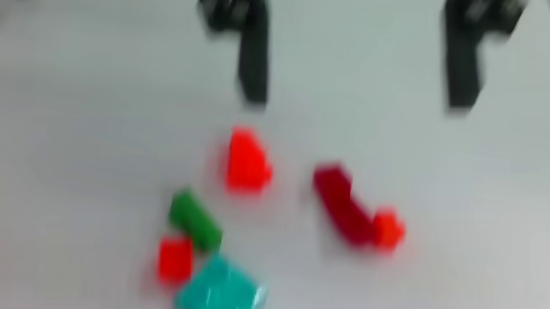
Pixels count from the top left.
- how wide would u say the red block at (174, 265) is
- 0.016 m
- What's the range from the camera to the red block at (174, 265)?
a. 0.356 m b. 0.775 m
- a. 0.356 m
